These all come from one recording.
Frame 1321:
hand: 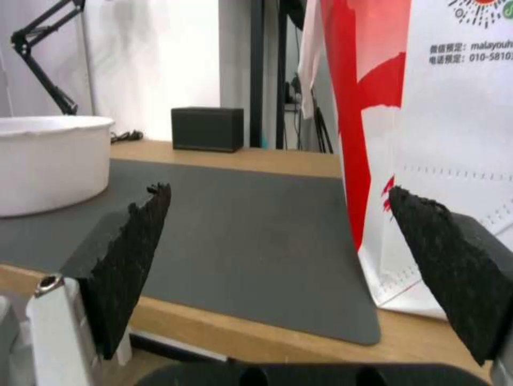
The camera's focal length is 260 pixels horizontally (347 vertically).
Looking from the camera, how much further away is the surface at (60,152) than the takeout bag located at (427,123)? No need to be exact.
16 cm
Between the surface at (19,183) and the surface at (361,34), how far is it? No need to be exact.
45 cm
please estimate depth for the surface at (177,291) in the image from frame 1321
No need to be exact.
27 cm
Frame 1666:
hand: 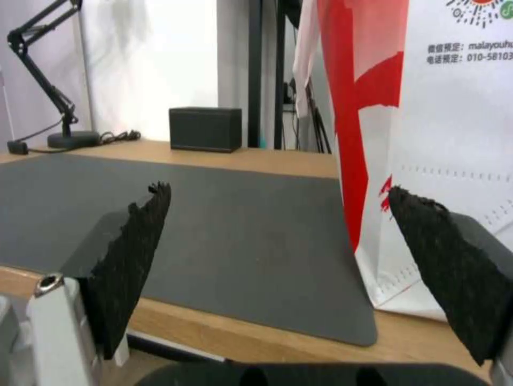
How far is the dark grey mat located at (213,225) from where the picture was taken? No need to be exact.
38 cm
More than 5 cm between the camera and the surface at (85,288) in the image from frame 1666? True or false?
true
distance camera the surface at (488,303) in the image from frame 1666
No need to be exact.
8 cm
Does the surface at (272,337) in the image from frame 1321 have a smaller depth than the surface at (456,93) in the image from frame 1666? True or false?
false
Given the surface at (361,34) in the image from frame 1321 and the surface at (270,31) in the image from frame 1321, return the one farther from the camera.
the surface at (270,31) in the image from frame 1321
